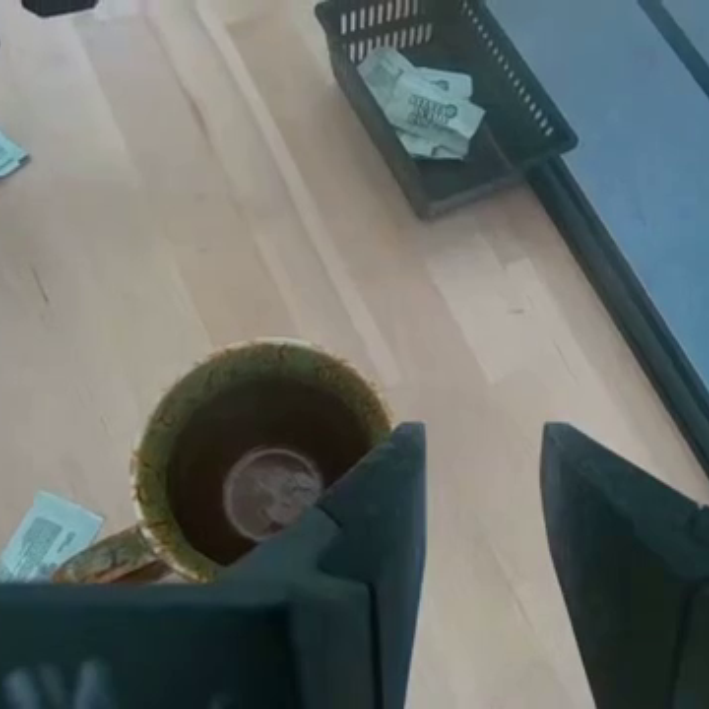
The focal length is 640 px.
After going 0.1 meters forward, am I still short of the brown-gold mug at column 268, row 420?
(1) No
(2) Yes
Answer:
2
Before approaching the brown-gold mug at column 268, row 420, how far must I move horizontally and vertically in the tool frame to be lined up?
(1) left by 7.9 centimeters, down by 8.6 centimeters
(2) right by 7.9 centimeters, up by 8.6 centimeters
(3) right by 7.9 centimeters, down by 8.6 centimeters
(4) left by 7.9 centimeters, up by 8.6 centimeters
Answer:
1
